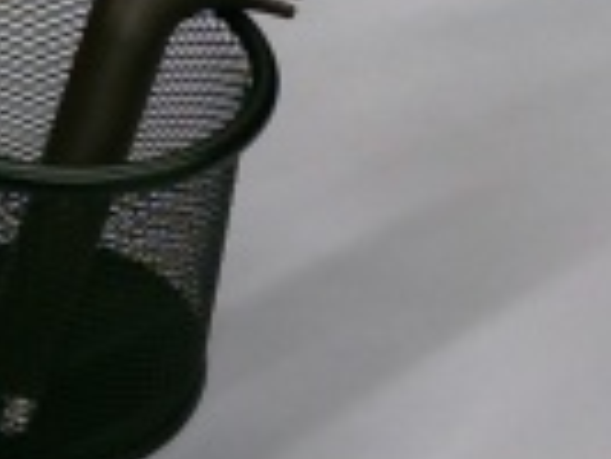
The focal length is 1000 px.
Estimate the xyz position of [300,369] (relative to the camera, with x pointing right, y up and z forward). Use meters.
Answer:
(-0.001, -0.041, 0.287)

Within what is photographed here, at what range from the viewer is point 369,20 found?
448mm

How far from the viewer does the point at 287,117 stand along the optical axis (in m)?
0.38

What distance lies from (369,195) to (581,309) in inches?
3.28

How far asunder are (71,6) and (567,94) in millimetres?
254

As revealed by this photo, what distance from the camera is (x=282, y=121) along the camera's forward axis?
37.8 cm

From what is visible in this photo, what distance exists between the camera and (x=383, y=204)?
0.35 meters

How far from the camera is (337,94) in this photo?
399 mm

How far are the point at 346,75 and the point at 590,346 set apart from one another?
0.15 meters

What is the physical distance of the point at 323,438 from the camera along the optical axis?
0.27 metres

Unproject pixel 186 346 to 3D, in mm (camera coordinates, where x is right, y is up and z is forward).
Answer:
(-28, -28, 240)

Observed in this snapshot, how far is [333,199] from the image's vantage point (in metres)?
0.35

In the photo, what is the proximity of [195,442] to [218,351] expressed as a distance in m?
0.03

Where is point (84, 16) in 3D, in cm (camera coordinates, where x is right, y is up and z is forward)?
(-5.2, 5.1, 24.8)

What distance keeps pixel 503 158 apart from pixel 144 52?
0.637ft

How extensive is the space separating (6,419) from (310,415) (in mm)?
84

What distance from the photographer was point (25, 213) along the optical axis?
0.609 feet

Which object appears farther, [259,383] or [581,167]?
[581,167]

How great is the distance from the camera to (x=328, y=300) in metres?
0.31
